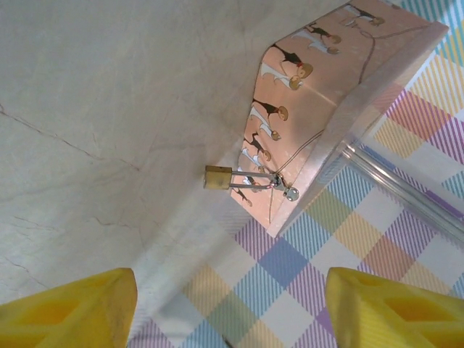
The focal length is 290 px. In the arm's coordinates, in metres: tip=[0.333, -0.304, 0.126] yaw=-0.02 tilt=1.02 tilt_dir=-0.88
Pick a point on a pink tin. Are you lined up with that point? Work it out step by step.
Pink tin: pixel (304, 95)
Going straight down, the gripper lands at: (53, 109)
Gap right in the image ≈ 0.136 m
Gap up in the image ≈ -0.069 m (as if seen from straight overhead; perspective puts the point's pixel above the landing spot)
Image right, in the arm's axes = (cos(yaw), sin(yaw)) = (cos(-0.02), sin(-0.02)) = (1.000, -0.020)
Image up, in the arm's axes = (-sin(yaw), cos(yaw)) = (0.020, 1.000)
Move = gap right × image right + gap up × image up = 0.136 × (1.000, -0.020) + (-0.069) × (0.020, 1.000) = (0.135, -0.072) m
Target = tip + move = (0.333, -0.304) + (0.135, -0.072) = (0.468, -0.376) m
Length of the move = √(0.135² + (-0.072)²) = 0.153 m
Lined up (within 0.02 m)? 0.153 ≥ 0.02, so no
